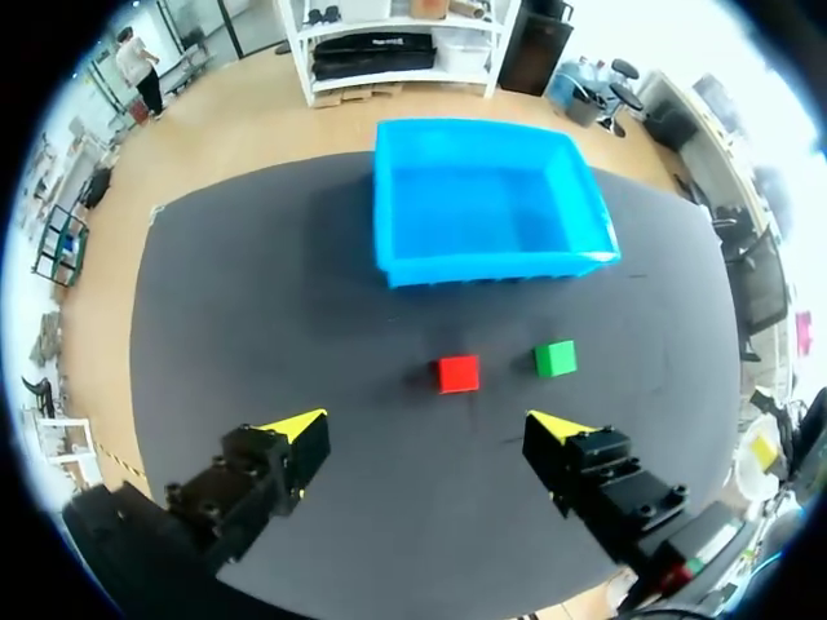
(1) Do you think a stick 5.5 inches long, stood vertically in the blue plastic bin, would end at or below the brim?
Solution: no
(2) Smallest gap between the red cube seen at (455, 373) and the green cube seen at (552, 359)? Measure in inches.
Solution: approx. 2.7 inches
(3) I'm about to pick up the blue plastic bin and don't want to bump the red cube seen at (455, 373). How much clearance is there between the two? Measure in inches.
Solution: approx. 2.5 inches
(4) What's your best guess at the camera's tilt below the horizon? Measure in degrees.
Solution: approx. 77°
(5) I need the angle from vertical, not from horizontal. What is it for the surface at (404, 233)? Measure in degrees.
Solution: approx. 88°
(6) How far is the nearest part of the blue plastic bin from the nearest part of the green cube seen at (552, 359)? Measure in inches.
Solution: approx. 2.5 inches
